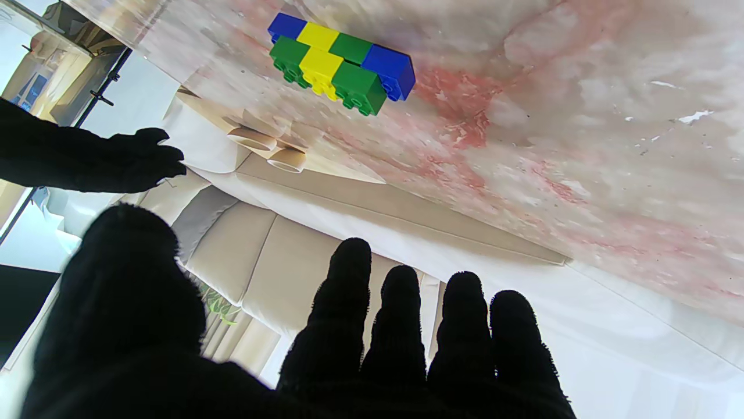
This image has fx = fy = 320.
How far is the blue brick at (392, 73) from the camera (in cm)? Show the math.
True size: about 4.0 cm
Edge pixels: (364, 58), (413, 85)
Size in pixels = sqrt((413 - 364)^2 + (85 - 58)^2) = 56 px
Distance from the camera = focal length * true size / size in pixels = 320 * 4.0 / 56 = 22.9 cm
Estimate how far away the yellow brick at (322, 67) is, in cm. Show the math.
True size: about 3.0 cm
Edge pixels: (314, 92), (328, 53)
Size in pixels = sqrt((328 - 314)^2 + (92 - 53)^2) = 41 px
Distance from the camera = focal length * true size / size in pixels = 320 * 3.0 / 41 = 23.4 cm
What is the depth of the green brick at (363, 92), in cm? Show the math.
True size: about 4.1 cm
Edge pixels: (333, 77), (384, 102)
Size in pixels = sqrt((384 - 333)^2 + (102 - 77)^2) = 57 px
Distance from the camera = focal length * true size / size in pixels = 320 * 4.1 / 57 = 23.0 cm
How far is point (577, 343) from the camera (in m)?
0.462
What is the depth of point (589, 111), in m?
0.188
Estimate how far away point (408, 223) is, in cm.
59.7
